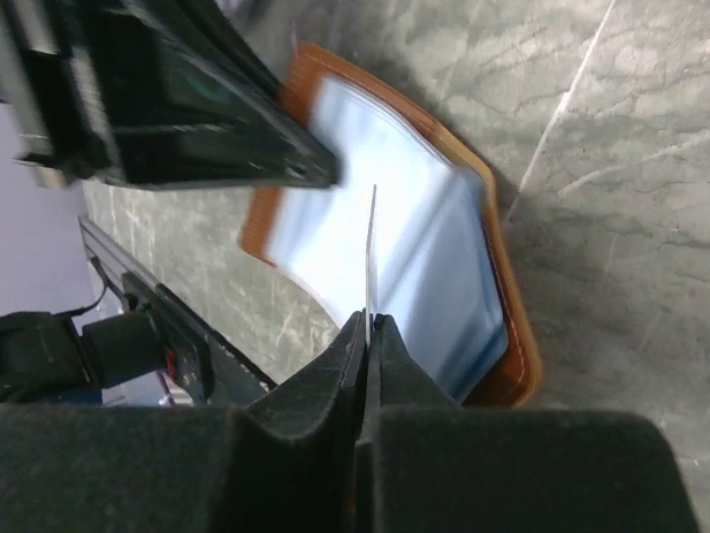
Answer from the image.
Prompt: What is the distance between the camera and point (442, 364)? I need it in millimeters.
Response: About 163 millimeters.

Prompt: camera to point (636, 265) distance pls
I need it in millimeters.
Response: 130 millimeters from the camera.

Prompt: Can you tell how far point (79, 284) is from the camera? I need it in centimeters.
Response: I'd say 73.1 centimeters.

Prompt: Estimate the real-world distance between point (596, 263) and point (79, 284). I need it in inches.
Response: Straight line: 29.4 inches.

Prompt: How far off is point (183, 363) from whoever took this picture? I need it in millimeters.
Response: Close to 459 millimeters.

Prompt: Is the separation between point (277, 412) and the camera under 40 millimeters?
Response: No.

